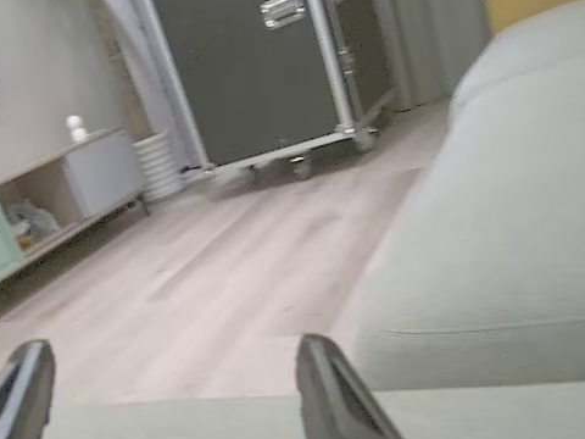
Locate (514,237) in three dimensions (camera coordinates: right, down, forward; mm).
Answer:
(200, 19, 606)

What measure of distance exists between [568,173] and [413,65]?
2969 mm

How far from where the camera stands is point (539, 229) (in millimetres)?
602

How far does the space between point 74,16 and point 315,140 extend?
67.32 inches

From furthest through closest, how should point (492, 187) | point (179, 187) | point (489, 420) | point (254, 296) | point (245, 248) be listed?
point (179, 187), point (245, 248), point (254, 296), point (492, 187), point (489, 420)

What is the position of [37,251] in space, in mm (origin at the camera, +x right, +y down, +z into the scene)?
(-1072, 123, 2407)

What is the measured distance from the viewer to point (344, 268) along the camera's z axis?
1.635 metres

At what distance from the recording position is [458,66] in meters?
3.470

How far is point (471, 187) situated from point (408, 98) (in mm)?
2898

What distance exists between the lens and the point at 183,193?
11.207 ft

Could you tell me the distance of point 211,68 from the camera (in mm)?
2706

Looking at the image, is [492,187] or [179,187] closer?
[492,187]

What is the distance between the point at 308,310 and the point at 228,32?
1.572m

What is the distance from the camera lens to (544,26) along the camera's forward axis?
6.628 feet

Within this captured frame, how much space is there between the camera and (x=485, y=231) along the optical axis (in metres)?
0.638

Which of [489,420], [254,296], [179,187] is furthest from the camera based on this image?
[179,187]

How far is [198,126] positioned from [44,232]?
86.6 cm

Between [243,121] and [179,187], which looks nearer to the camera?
[243,121]

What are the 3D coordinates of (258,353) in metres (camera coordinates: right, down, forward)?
(-0.071, 0.291, 1.307)

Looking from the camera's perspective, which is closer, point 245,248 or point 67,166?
point 245,248

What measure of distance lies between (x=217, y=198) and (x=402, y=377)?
2.495 meters

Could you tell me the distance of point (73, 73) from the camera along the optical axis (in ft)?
10.797

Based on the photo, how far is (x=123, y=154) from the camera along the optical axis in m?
3.021
